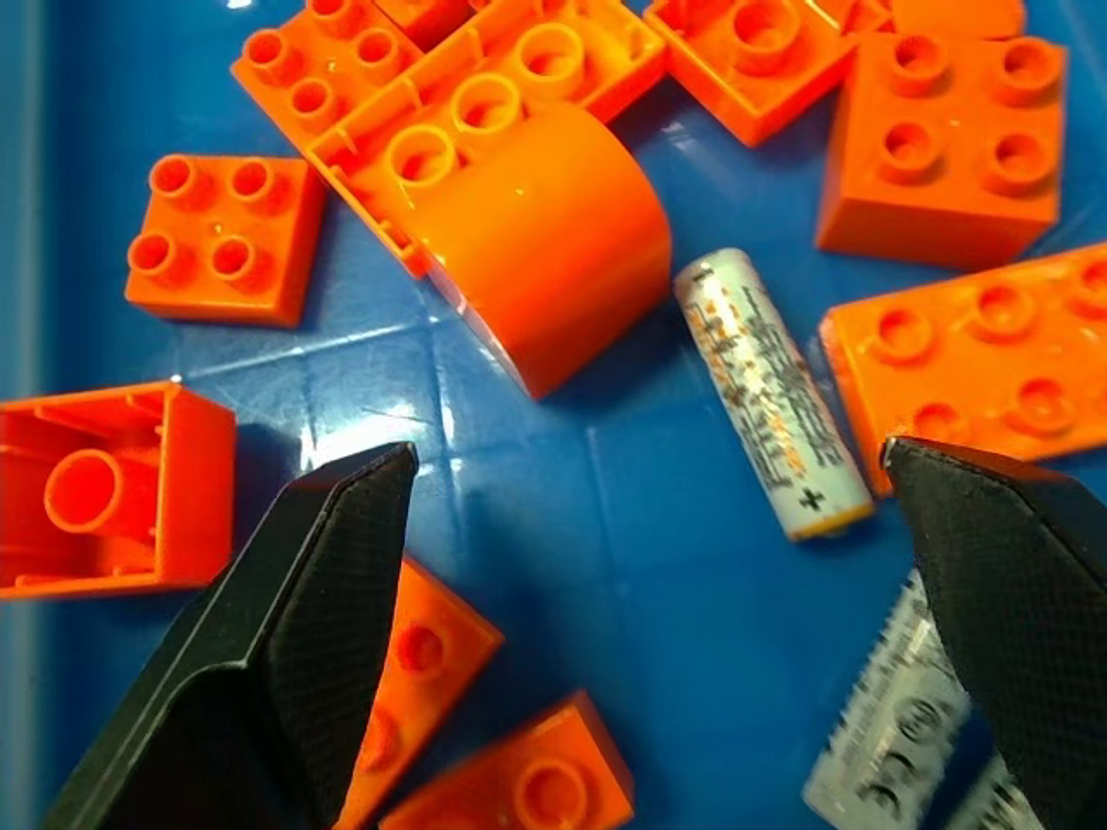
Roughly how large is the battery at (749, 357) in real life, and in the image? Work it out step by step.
Actual size ≈ 5.0 cm
Opposite edges: (700, 258), (836, 531)
Size in pixels = √((836 − 700)² + (531 − 258)²) = 305 px
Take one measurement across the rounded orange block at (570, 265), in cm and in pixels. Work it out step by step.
Actual size ≈ 3.7 cm
Opposite edges: (484, 159), (623, 331)
Size in pixels = √((623 − 484)² + (331 − 159)²) = 221 px
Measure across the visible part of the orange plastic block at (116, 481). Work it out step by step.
Actual size ≈ 3.1 cm
Opposite edges: (113, 389), (120, 592)
Size in pixels = √((120 − 113)² + (592 − 389)²) = 203 px
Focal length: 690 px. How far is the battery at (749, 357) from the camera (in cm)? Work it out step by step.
Distance = focal length × actual size / size in pixels = 690 × 5.0 / 305 = 11.3 cm
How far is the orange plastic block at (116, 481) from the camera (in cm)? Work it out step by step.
Distance = focal length × actual size / size in pixels = 690 × 3.1 / 203 = 10.5 cm
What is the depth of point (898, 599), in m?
0.107
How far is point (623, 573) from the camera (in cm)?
11.3
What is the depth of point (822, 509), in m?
0.105
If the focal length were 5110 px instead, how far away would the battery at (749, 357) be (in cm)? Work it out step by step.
Distance = focal length × actual size / size in pixels = 5110 × 5.0 / 305 = 83.8 cm
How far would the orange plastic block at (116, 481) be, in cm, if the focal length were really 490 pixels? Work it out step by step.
Distance = focal length × actual size / size in pixels = 490 × 3.1 / 203 = 7.5 cm
